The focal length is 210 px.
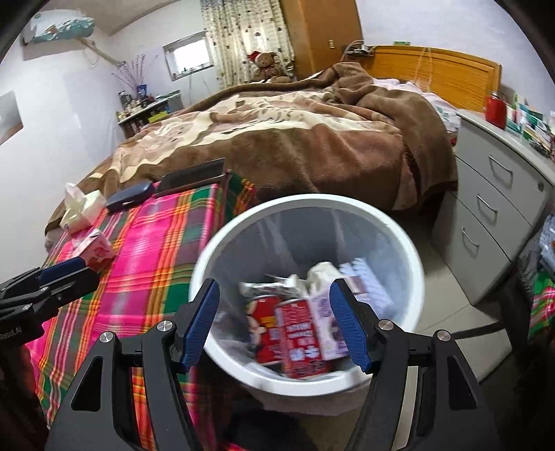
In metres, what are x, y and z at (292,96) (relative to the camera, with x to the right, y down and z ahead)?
(0.125, -0.803, 1.099)

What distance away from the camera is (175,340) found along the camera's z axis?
0.228 ft

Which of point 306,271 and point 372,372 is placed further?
point 306,271

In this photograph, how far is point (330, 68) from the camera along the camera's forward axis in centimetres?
117.6

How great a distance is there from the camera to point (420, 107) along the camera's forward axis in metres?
0.479

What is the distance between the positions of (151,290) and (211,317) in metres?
0.179

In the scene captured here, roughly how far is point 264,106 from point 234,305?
1051mm

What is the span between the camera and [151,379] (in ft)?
0.154

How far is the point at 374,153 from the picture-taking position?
1.823 feet

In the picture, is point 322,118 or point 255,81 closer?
point 322,118

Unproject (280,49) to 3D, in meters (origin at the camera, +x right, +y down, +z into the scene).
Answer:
(0.101, -2.082, 1.816)

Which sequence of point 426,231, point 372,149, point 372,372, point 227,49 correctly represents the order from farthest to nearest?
point 227,49
point 426,231
point 372,149
point 372,372

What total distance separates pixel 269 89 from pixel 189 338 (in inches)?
62.87

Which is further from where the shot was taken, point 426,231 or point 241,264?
point 426,231

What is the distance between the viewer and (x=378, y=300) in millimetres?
189

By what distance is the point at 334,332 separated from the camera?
17.7 centimetres

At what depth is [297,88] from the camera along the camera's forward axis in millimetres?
1252

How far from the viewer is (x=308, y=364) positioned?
17.6 cm

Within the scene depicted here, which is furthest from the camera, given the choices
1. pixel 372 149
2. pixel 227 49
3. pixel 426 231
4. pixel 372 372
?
pixel 227 49

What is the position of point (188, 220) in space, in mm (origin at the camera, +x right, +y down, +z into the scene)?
(-129, -15, 317)

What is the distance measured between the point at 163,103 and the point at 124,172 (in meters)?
1.871

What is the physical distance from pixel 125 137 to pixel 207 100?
1454mm

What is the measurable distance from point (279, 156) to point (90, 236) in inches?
19.92
